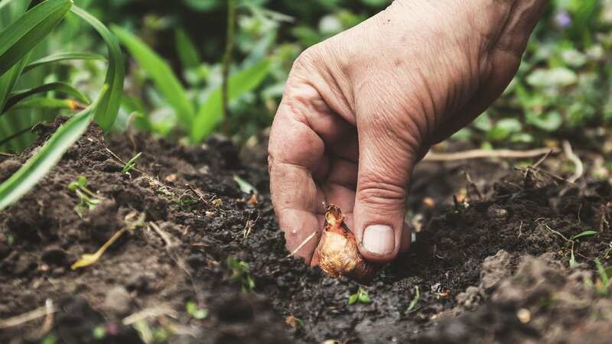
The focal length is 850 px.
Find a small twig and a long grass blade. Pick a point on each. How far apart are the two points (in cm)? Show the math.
Small twig: at (486, 154), depth ≈ 55.3 cm
Long grass blade: at (112, 73), depth ≈ 39.8 cm
Offset in the image plane ≈ 21.1 cm
Depth offset = 55.3 - 39.8 = 15.5 cm
Straight-line distance = sqrt(offset in the image plane^2 + depth offset^2) = sqrt(21.1^2 + 15.5^2) = 26.2 cm
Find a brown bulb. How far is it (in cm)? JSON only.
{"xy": [342, 250], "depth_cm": 37.6}
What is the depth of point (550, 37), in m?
0.68
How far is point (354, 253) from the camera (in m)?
0.38
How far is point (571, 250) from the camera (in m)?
0.37
